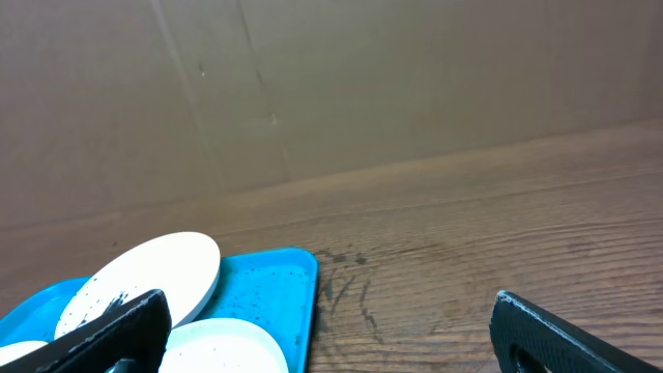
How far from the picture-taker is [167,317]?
95mm

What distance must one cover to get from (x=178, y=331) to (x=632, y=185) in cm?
53.0

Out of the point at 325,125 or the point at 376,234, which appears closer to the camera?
the point at 376,234

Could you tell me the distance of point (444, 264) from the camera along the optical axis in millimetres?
354

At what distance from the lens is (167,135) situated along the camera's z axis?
638mm

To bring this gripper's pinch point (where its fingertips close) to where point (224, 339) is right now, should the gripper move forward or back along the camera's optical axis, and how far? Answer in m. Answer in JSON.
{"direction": "forward", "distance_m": 0.222}

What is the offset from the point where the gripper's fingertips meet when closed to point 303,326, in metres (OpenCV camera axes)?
(-0.024, 0.097, 0.218)

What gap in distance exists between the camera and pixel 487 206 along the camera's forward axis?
16.86 inches

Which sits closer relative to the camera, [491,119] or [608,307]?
[608,307]

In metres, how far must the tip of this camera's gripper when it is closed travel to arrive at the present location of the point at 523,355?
0.050

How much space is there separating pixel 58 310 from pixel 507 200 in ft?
1.972

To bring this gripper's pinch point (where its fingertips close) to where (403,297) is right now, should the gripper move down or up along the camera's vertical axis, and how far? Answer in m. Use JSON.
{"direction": "down", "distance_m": 0.075}

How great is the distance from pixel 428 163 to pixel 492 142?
116 millimetres

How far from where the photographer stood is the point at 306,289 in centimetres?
36.4

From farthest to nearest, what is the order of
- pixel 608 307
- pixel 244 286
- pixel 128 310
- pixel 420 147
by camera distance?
pixel 420 147, pixel 244 286, pixel 608 307, pixel 128 310

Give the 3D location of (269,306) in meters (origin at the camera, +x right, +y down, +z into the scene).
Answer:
(-0.062, 0.128, 0.356)

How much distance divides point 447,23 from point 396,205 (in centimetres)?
28.6

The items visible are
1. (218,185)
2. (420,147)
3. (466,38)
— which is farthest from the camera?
(218,185)

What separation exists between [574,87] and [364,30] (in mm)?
342

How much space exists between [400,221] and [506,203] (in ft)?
0.438

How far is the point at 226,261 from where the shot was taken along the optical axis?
0.432 metres

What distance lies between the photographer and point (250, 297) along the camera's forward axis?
37.5 cm

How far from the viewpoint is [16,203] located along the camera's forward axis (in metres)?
0.753

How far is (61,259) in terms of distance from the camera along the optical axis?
0.579m

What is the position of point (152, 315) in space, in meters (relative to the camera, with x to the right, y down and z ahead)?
(-0.046, 0.034, 0.086)

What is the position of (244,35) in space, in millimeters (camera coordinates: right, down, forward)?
(-136, -243, 544)

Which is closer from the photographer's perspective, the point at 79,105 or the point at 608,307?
the point at 608,307
